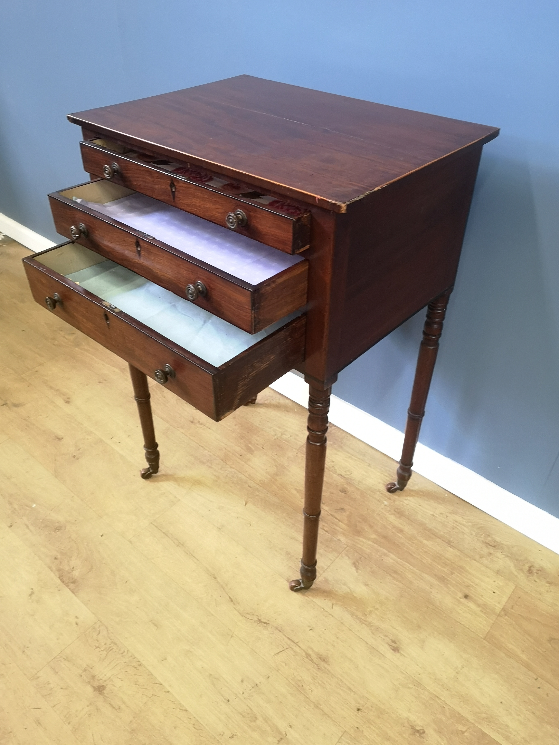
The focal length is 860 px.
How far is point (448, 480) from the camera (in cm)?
170.7
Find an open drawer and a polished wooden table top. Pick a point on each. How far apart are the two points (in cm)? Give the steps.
Open drawer: at (164, 330), depth: about 130.8 cm
Polished wooden table top: at (286, 135), depth: about 123.3 cm
Offset in the image plane: about 33.1 cm
Depth offset = 130.8 - 123.3 = 7.5 cm
Distance = sqrt(offset in the image plane^2 + depth offset^2) = sqrt(33.1^2 + 7.5^2) = 33.9 cm
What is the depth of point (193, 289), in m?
1.158
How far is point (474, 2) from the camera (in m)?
1.244
